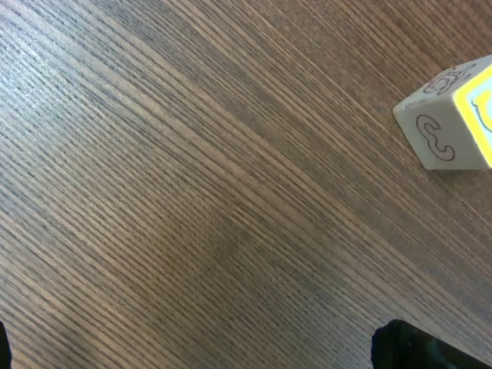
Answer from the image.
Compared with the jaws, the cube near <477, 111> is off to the right.
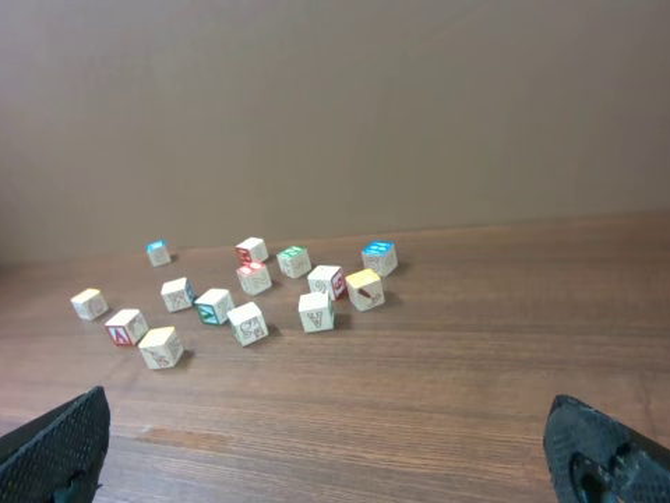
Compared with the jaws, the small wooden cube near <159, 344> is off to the left.
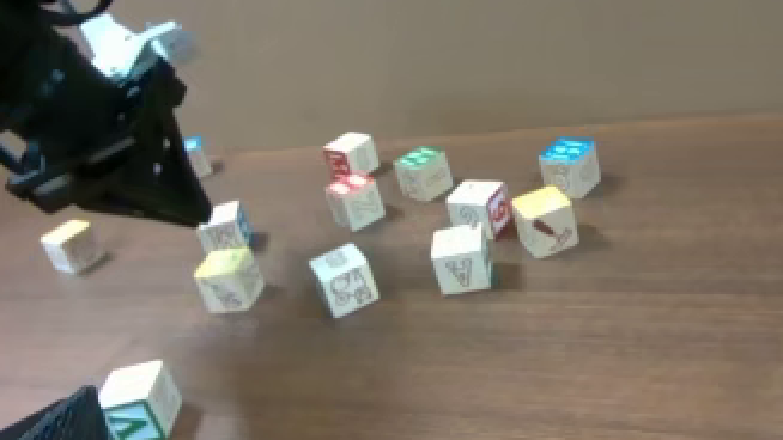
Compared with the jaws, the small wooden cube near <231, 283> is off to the left.
